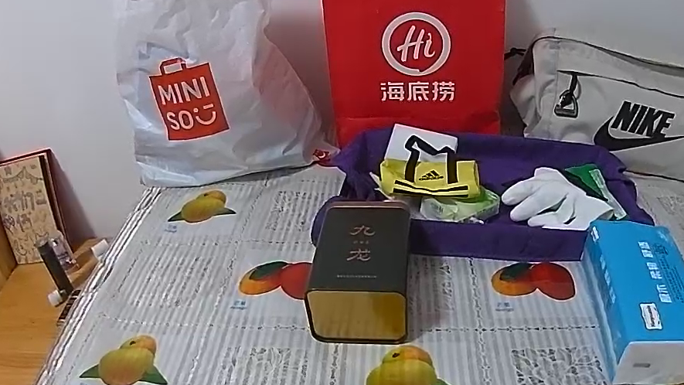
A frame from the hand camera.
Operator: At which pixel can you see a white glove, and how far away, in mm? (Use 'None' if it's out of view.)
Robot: (549, 198), 503 millimetres
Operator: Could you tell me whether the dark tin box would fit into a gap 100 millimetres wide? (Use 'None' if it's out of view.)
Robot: yes
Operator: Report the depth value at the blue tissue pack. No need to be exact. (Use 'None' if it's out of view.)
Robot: about 343 millimetres
